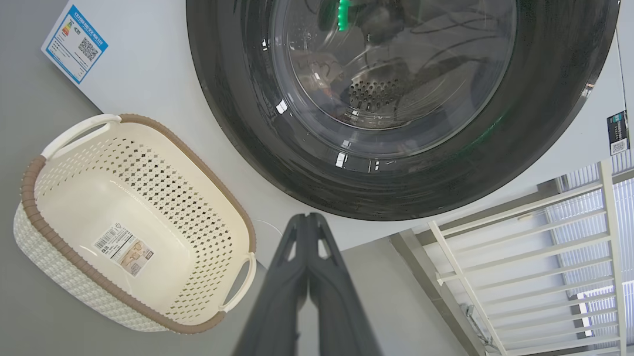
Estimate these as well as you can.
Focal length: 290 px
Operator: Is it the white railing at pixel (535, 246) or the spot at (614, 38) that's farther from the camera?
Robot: the white railing at pixel (535, 246)
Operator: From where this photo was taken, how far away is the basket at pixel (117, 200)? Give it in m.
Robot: about 0.434 m
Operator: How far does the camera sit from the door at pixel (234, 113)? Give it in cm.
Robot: about 36.9 cm
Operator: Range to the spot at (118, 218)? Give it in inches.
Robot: about 16.8 in
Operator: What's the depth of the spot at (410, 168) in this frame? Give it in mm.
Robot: about 393 mm
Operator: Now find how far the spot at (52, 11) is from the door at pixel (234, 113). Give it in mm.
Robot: about 397 mm
